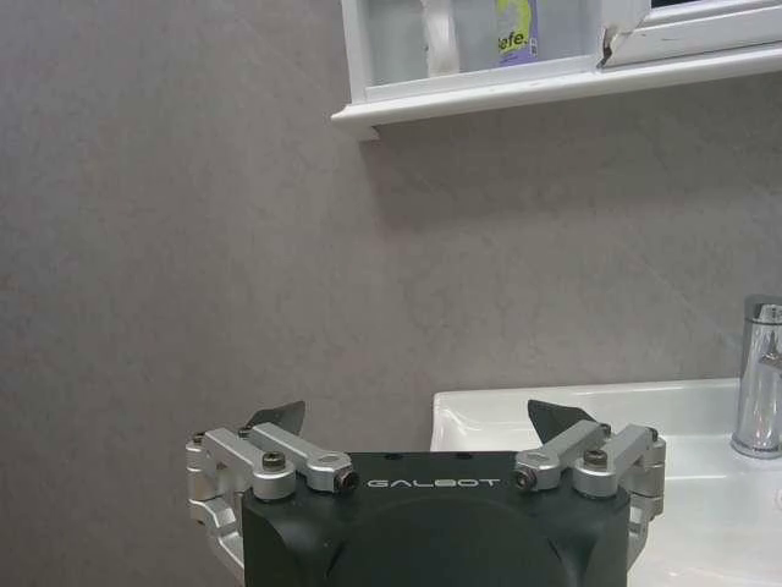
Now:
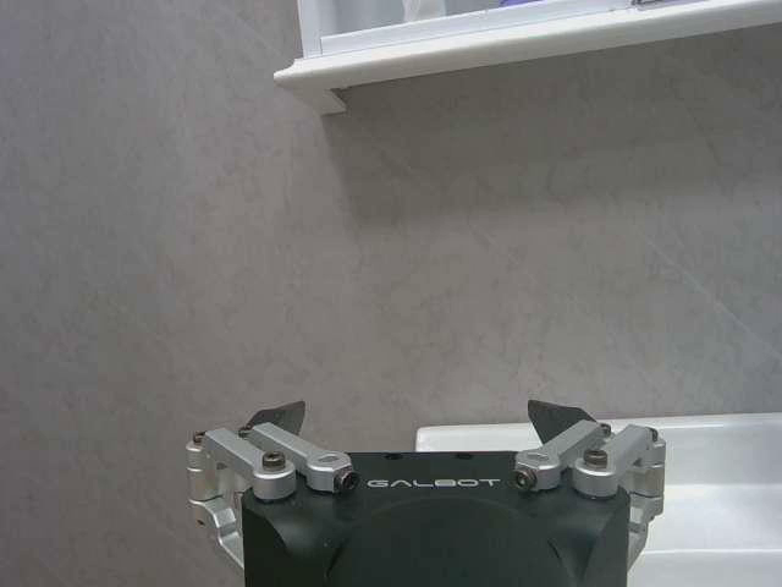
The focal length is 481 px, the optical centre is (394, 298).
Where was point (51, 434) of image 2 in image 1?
[128, 402]
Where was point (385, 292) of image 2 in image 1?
[409, 283]
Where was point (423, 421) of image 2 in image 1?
[439, 388]
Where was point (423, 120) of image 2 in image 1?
[440, 146]
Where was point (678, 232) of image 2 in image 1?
[642, 235]
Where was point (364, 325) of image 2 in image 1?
[391, 310]
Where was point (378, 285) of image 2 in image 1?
[403, 277]
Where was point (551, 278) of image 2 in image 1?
[542, 271]
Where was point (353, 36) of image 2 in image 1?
[390, 87]
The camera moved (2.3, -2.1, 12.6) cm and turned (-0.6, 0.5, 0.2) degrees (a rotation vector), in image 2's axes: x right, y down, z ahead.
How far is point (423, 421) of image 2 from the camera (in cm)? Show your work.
In image 1: (439, 388)
Lens distortion: small
With the camera's turn undone = (439, 388) rotated by (0.6, -0.5, -0.2) degrees = (435, 383)
Parallax in y = 383 - 421 = -38 px
Pixels from centre = 383 - 298 = 85 px
Depth = (focal length * move down - pixels from centre * move ahead) / parallax = (481 * (-2.1) - 85 * 12.6) / (-38) = (-1010.1 - 1071) / (-38) = -2081.1 / (-38) = 54.8 cm
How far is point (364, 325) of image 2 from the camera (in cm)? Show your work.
In image 1: (391, 310)
Lens distortion: small
With the camera's turn undone = (391, 310) rotated by (0.6, -0.5, -0.2) degrees = (387, 305)
Parallax in x = 387 - 364 = 23 px
Pixels from centre = 387 - 394 = -7 px
Depth = (focal length * move right - pixels from centre * move ahead) / parallax = (481 * 2.3 - (-7) * 12.6) / 23 = (1106.3 - (-88.2)) / 23 = 1194.5 / 23 = 51.9 cm
